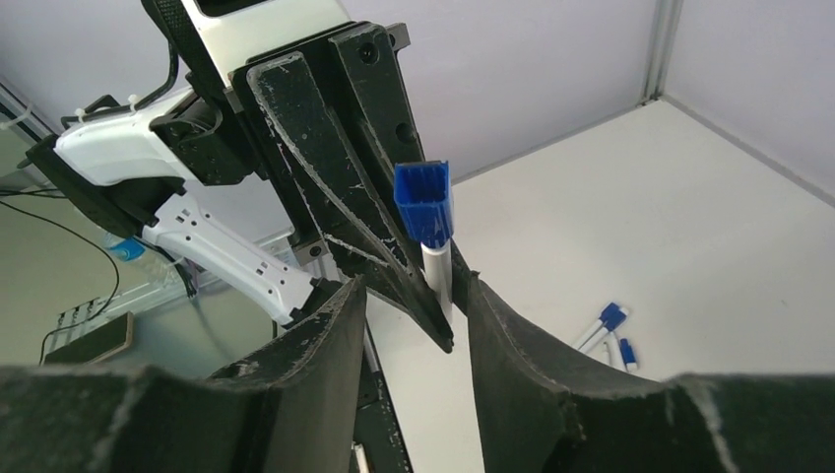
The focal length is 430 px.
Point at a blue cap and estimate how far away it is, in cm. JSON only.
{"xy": [421, 177], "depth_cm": 10.5}
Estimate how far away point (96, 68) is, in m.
0.56
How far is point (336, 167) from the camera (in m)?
0.16
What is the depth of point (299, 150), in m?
0.16
